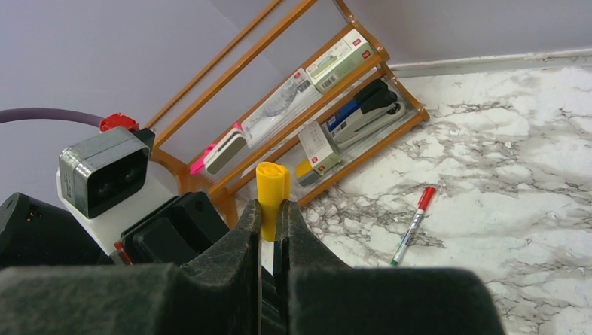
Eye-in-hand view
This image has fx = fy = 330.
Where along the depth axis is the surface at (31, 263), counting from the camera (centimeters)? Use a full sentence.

Looking through the camera, the surface at (31, 263) is about 20.8 cm away.

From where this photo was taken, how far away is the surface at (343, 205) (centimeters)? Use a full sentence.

The surface at (343, 205) sits 63.4 cm from the camera.

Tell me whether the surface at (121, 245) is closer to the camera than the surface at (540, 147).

yes

